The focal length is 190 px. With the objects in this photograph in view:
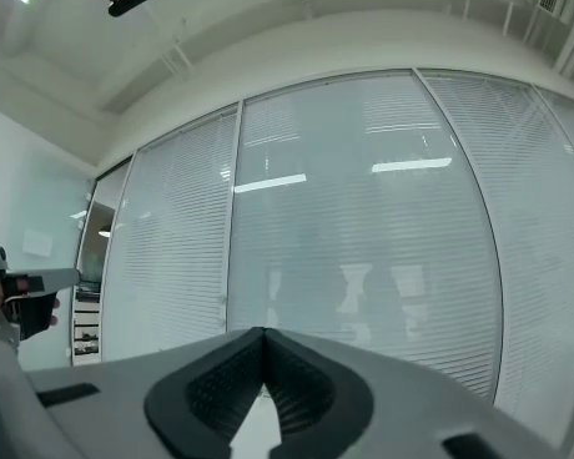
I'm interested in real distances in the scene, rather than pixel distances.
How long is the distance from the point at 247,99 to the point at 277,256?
1.049 metres

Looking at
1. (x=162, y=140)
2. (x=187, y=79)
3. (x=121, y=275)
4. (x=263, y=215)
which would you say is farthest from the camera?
(x=187, y=79)

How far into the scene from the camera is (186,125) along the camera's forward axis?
1.211 metres

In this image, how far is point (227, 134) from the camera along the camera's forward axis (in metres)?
1.041

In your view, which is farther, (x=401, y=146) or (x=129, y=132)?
(x=129, y=132)

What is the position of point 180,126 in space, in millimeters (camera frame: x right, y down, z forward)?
(-802, -814, 1222)

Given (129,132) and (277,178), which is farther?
(129,132)

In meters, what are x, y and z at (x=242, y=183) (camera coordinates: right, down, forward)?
(-0.211, -0.222, 0.880)

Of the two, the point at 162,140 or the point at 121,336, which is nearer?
the point at 121,336

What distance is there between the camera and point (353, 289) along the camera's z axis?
0.628m

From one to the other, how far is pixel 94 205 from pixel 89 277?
32.56 inches

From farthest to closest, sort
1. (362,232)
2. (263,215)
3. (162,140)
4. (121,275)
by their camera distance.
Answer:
(162,140)
(121,275)
(263,215)
(362,232)

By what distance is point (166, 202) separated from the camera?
100.5 centimetres

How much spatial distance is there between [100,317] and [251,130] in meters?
1.653

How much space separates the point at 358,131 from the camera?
815 mm

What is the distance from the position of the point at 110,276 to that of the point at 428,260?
1804 millimetres

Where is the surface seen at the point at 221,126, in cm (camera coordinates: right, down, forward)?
(-40.5, -66.9, 108.6)

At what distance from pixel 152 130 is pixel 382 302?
207.1 cm

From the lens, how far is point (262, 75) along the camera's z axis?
1.141 metres

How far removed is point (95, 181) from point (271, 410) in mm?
2768

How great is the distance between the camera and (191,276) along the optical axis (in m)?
0.799

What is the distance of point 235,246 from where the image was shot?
0.787 metres

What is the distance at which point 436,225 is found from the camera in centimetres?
62.3
